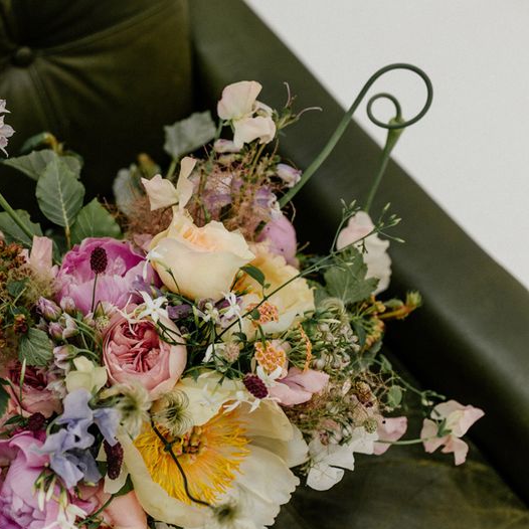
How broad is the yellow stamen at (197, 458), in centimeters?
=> Approximately 5.7 cm
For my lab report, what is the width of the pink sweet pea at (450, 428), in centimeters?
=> Approximately 3.7 cm
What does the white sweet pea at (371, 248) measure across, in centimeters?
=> Approximately 3.3 cm
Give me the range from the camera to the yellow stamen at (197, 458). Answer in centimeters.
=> Approximately 59.2 cm
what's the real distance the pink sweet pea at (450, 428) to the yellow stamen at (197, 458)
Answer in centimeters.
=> Approximately 19.9 cm
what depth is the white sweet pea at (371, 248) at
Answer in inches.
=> Approximately 28.1 in
